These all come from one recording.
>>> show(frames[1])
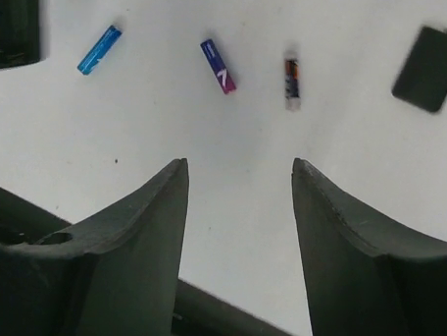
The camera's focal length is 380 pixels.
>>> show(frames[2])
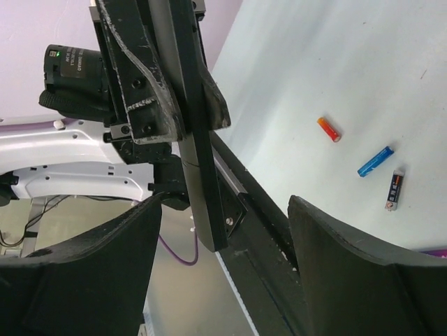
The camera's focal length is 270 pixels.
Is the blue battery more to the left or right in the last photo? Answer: Right.
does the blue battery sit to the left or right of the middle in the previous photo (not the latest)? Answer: Left.
